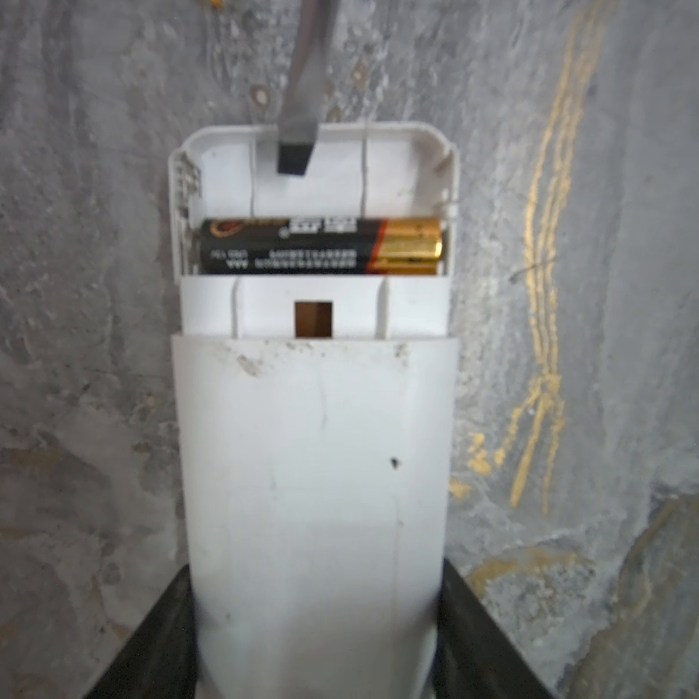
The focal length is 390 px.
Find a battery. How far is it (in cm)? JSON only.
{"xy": [326, 243], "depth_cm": 7.0}
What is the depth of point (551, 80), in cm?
7.8
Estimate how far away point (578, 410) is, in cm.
9.1
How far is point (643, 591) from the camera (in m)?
0.100
